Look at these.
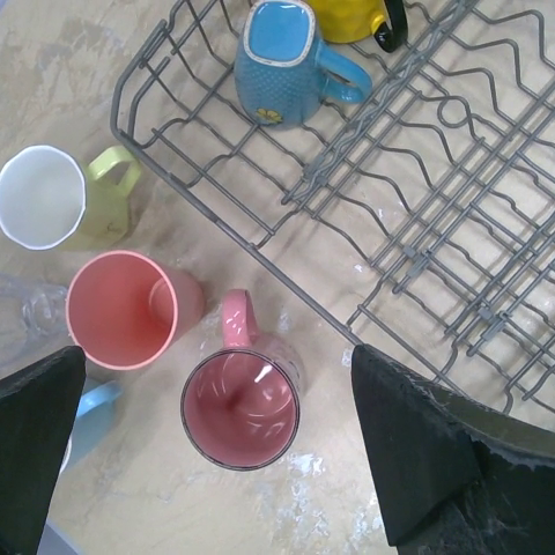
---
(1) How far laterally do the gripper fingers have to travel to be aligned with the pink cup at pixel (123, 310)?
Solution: 96 mm left
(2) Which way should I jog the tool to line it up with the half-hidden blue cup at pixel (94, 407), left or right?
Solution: left
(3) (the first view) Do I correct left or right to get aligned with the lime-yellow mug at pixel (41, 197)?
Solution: left
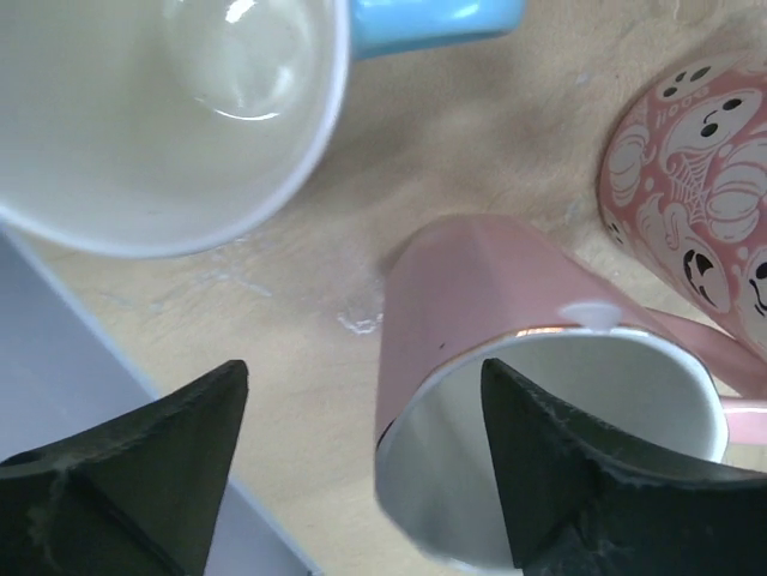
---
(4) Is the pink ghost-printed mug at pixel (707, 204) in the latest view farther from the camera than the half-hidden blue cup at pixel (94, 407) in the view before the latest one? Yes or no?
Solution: no
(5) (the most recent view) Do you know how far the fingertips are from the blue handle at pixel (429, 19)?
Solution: about 99 mm
